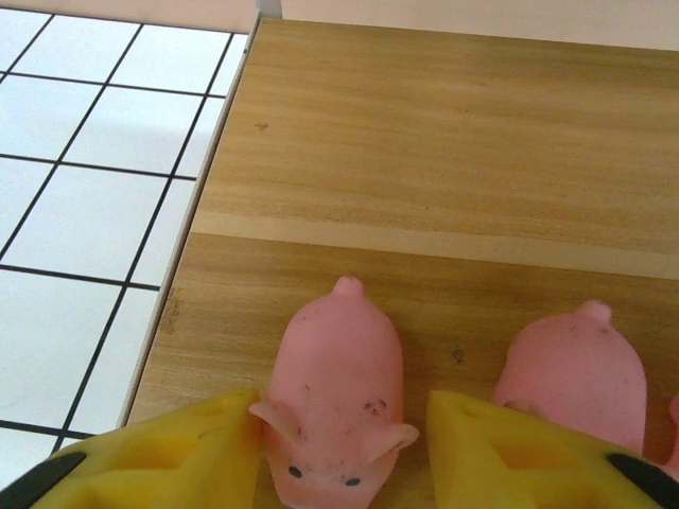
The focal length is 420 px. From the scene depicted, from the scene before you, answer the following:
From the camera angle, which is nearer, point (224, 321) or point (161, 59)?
point (224, 321)

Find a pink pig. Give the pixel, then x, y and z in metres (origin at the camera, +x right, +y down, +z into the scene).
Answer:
(337, 393), at (0.000, 0.027, 0.084)

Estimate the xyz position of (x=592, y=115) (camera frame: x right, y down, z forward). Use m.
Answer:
(0.100, -0.056, 0.163)

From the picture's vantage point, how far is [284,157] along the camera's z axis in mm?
149

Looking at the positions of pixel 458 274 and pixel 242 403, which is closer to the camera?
pixel 242 403

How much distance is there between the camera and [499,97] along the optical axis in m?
0.167

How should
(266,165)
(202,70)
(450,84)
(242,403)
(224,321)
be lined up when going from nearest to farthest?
(242,403), (224,321), (266,165), (450,84), (202,70)

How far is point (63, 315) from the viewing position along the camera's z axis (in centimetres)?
28.6

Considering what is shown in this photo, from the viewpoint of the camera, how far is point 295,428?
0.081 m

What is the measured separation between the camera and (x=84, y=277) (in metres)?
0.301

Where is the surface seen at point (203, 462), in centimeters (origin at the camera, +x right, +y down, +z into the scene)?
(-2.0, 3.1, 6.2)

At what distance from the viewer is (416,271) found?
12.7cm

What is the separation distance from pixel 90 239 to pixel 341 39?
0.804 ft

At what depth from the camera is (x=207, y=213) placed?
13.7cm

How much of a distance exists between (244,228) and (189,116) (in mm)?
295

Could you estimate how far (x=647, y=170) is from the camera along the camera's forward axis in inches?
5.87

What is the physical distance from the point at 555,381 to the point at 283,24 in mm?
180

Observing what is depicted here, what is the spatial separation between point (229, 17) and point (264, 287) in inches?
16.28
